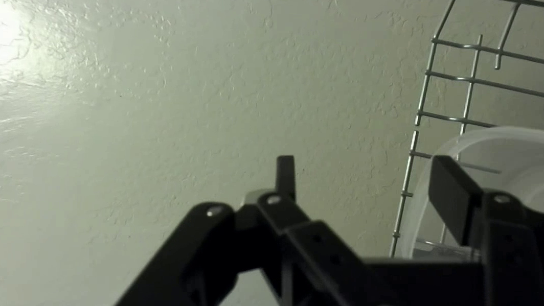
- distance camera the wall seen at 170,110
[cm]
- Approx. 50.8 cm
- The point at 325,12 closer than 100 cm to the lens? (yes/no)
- Yes
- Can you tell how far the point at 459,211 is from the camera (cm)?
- Approx. 13.4 cm
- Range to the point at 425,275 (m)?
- Approx. 0.091 m
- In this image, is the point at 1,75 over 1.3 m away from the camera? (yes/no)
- No
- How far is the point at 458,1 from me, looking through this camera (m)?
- Approx. 0.478 m
